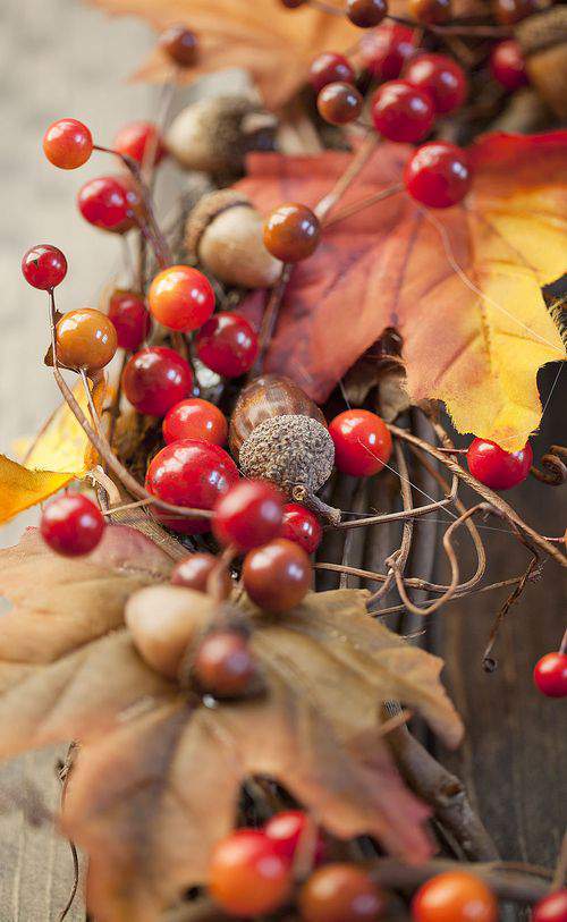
Work out how far the textured acorn cap at pixel (289, 453) is from the camera's viewpoint. (in m) Leave out the unit. 0.23
Please estimate the real-world length of the acorn at pixel (282, 439), taking its longest visible dimension. (in m) Leave out the unit. 0.03
distance from camera to the red berry at pixel (189, 481) (m)? Leave out the unit. 0.22
Does the textured acorn cap at pixel (289, 453) stretch wider than 0.029 m? Yes or no? no
Estimate depth: the acorn at pixel (282, 439). (in m) Leave out the unit. 0.23
Is the red berry at pixel (189, 481)'s width bigger than 0.04 m? Yes or no? no
